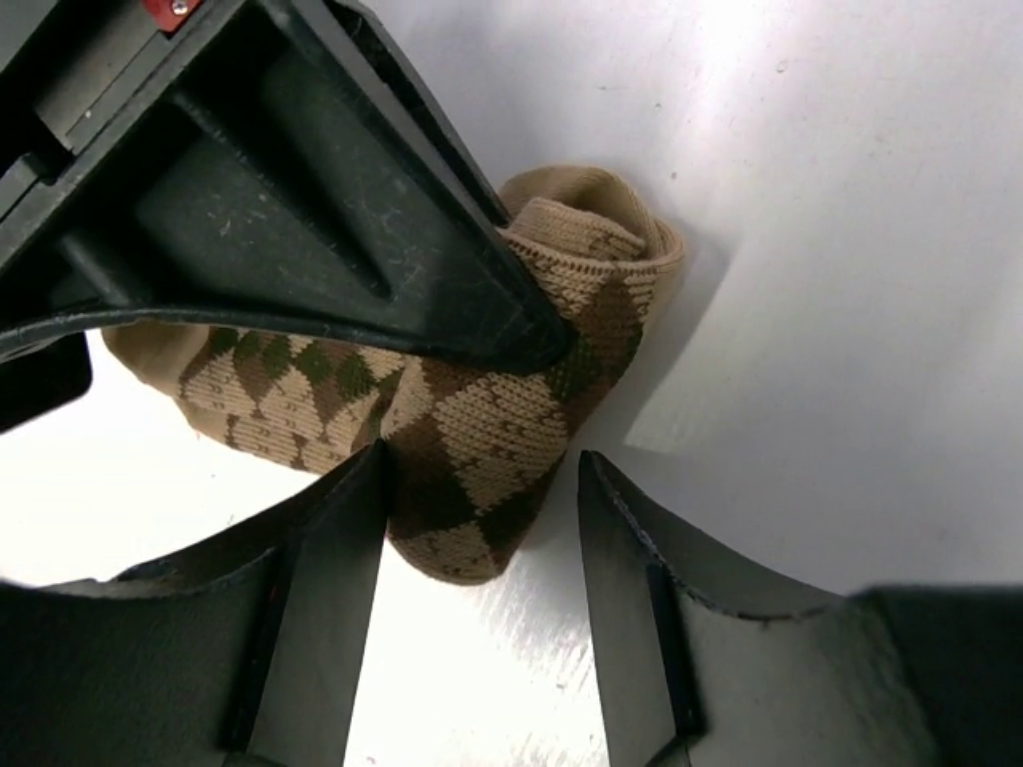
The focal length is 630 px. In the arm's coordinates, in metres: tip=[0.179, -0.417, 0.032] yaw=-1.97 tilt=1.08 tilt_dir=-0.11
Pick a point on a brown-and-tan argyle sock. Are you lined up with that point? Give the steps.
Brown-and-tan argyle sock: pixel (477, 440)
Where the gripper would land, going straight down: (484, 461)
Gap right in the picture ≈ 0.008 m
Gap up in the picture ≈ 0.004 m
Picture right, in the arm's axes = (cos(yaw), sin(yaw)) = (cos(-1.97), sin(-1.97)) = (-0.389, -0.921)
Picture up, in the arm's axes = (-sin(yaw), cos(yaw)) = (0.921, -0.389)
Move = gap right · picture right + gap up · picture up = 0.008 · (-0.389, -0.921) + 0.004 · (0.921, -0.389) = (0.001, -0.009) m
Target = tip + move = (0.179, -0.417) + (0.001, -0.009) = (0.180, -0.426) m
Distance to move = √(0.001² + (-0.009)²) = 0.009 m
Lined up (within 0.02 m)? 0.009 < 0.02, so yes
